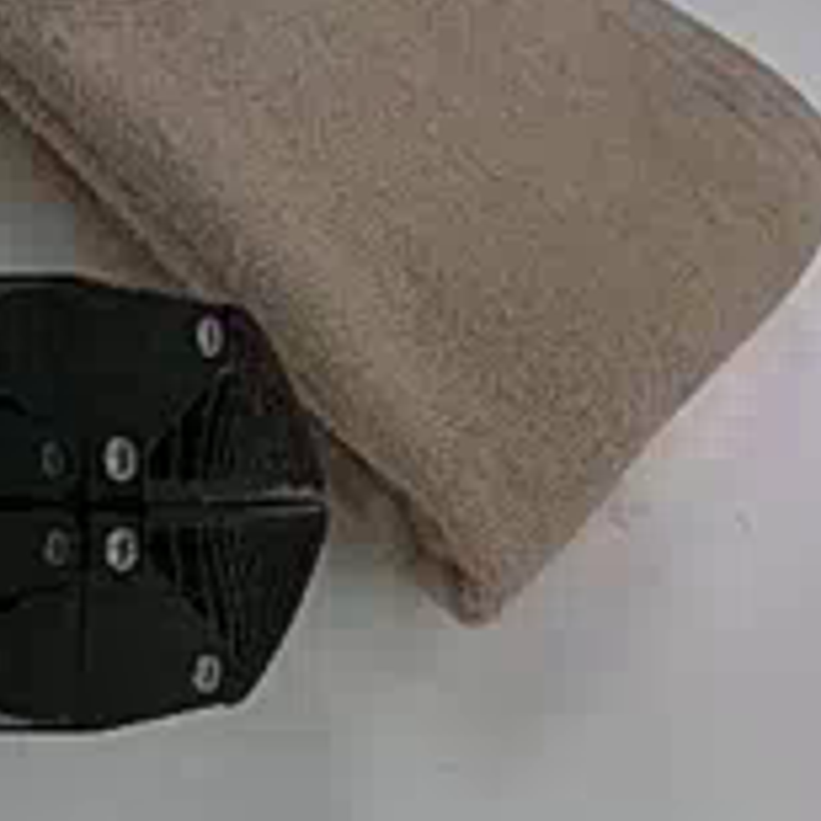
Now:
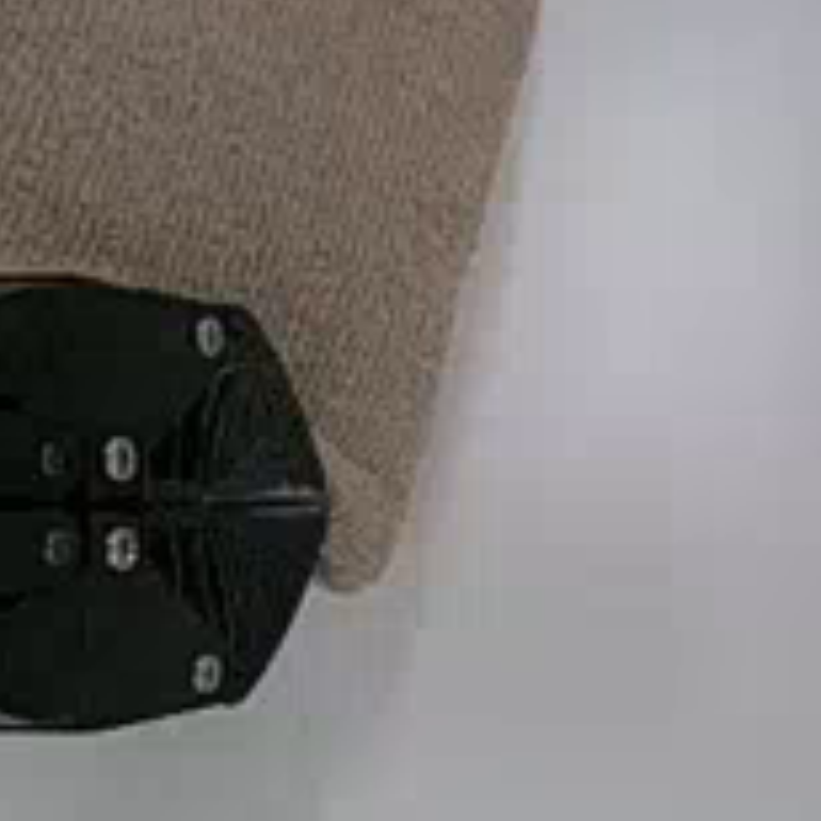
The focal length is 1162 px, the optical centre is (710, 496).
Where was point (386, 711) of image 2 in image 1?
[789, 525]
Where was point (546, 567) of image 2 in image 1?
out of view
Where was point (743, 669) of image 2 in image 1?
out of view
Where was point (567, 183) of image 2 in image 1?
hidden
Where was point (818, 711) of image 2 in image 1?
out of view
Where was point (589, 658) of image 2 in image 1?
out of view
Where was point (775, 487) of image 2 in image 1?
out of view
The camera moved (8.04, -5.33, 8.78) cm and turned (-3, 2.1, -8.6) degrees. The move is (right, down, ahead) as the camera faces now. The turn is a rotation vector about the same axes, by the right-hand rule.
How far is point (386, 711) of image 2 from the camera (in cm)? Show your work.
Match in image 1: (789, 525)
Lens distortion: small
With the camera's turn undone = (789, 525) rotated by (3, -2.1, 8.6) degrees = (746, 473)
Shift in x = 746 - 386 = 360 px
Pixels from centre = 746 - 710 = 36 px
Depth = (focal length × move right - pixels from centre × move ahead) / shift = (1162 × 8.04 - 36 × 8.78) / 360 = (9342.48 - 316.08) / 360 = 9026.4 / 360 = 25.1 cm
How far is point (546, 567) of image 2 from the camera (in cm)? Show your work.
Match in image 1: out of view, so can't triangulate
Depth ≈ 28.5 cm
